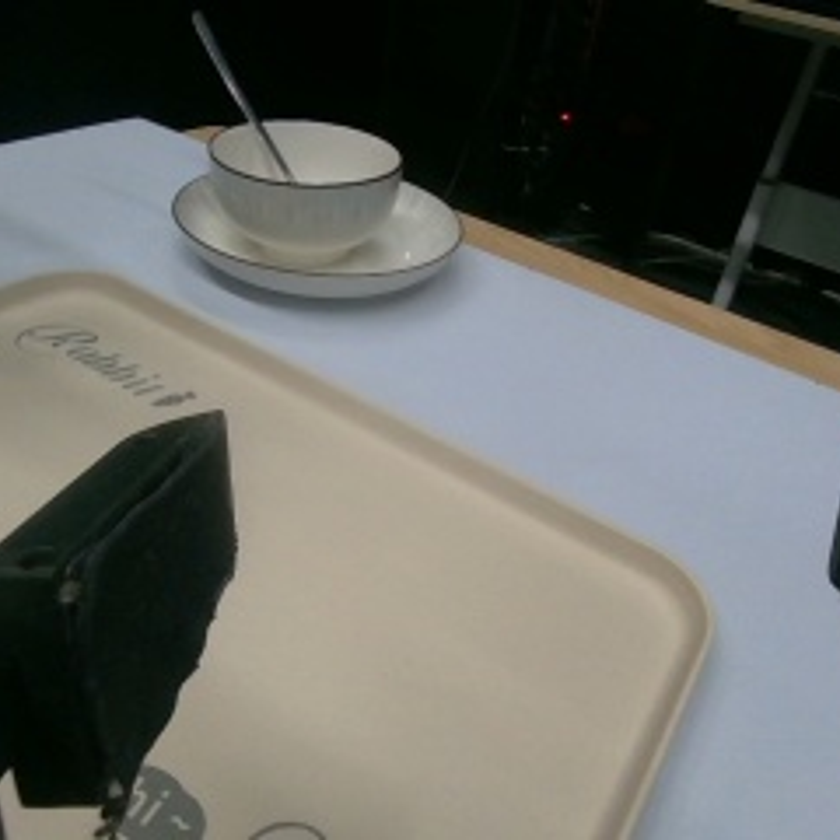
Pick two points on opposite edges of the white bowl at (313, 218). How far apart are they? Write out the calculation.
Real span ≈ 10.1 cm
Edge pixels: (218, 194), (397, 194)
Apparent span = 397 - 218 = 179 px
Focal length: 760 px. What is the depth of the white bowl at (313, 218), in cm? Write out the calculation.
Distance from the camera = focal length * real span / apparent span = 760 * 10.1 / 179 = 42.9 cm
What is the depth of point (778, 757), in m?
0.252
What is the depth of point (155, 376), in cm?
36.7
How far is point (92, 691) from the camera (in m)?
0.065
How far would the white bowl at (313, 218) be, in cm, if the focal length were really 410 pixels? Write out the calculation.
Distance from the camera = focal length * real span / apparent span = 410 * 10.1 / 179 = 23.1 cm
